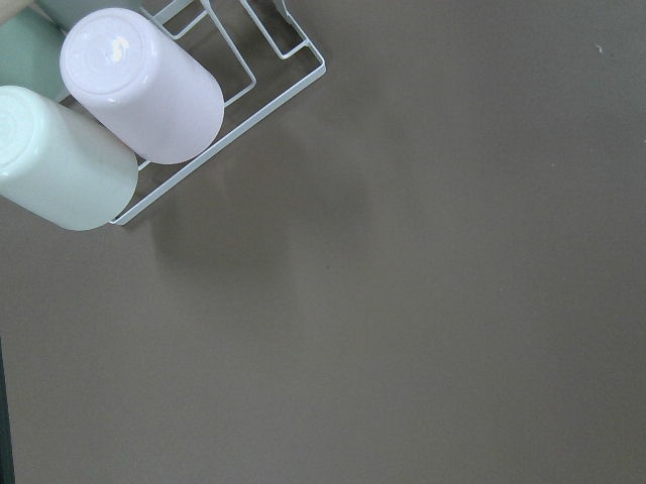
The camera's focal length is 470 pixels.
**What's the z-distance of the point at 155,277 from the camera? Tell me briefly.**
Estimated at 405mm.

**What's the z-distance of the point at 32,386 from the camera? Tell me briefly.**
Estimated at 407mm.

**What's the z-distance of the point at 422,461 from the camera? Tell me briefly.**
Estimated at 369mm.

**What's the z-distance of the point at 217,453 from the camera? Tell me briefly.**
Estimated at 386mm.

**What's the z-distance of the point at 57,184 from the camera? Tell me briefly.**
Estimated at 272mm.

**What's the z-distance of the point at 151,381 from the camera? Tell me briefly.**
Estimated at 397mm.

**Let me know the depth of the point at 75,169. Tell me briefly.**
276mm, roughly.

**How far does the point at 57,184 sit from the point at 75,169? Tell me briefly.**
It comes to 13mm.

